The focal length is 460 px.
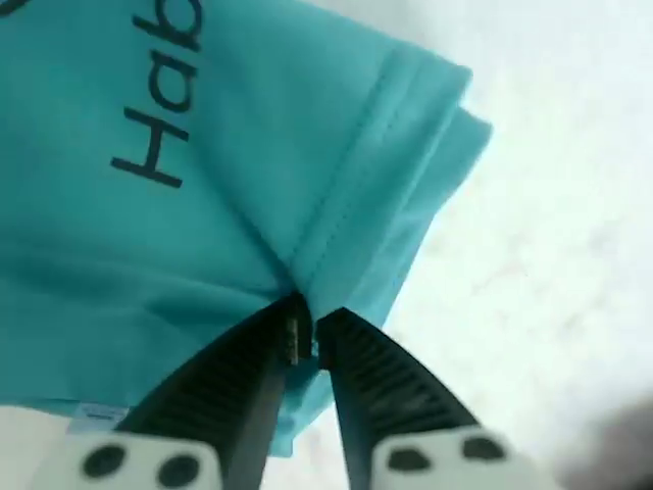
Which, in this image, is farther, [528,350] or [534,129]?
[528,350]

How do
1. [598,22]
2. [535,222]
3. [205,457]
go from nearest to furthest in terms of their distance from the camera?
[205,457] → [598,22] → [535,222]

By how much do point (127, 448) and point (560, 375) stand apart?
0.507 feet

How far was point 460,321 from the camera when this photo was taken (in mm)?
165

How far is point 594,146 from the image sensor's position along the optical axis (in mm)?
138

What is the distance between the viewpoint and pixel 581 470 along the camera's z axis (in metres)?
0.19

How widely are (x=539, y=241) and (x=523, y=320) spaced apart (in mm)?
30

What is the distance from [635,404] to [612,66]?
5.03 inches

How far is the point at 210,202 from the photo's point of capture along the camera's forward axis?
13.4cm

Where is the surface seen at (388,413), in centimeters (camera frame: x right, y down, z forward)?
(1.0, 3.2, 8.8)

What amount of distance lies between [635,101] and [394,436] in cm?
11.8

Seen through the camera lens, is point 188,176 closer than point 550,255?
Yes

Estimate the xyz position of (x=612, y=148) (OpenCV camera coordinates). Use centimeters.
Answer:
(8.3, -2.9, 13.8)

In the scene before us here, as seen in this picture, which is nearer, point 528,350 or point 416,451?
point 416,451

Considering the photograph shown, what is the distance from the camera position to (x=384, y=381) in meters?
0.10

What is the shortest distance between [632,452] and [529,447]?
0.140ft

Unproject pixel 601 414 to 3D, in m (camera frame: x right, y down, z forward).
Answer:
(0.104, 0.066, 0.181)

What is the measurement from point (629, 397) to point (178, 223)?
0.579ft

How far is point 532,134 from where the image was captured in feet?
0.45

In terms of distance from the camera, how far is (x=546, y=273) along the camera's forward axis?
0.16 meters

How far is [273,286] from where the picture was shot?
0.14 metres

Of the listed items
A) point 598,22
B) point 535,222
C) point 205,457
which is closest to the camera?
point 205,457

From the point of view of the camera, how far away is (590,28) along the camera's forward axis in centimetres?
12.5
